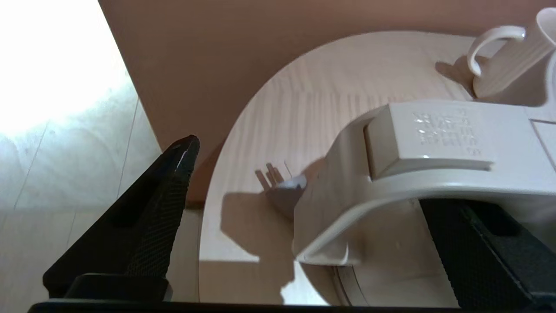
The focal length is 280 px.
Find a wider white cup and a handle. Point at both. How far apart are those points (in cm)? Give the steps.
Wider white cup: at (531, 44), depth: about 31.4 cm
Handle: at (504, 31), depth: about 32.3 cm
Offset across the image: about 2.9 cm
Depth offset = 32.3 - 31.4 = 0.9 cm
Straight-line distance = sqrt(offset across the image^2 + depth offset^2) = sqrt(2.9^2 + 0.9^2) = 3.0 cm
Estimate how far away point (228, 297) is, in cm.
20.6
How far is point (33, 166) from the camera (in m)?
1.089
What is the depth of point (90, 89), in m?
1.306
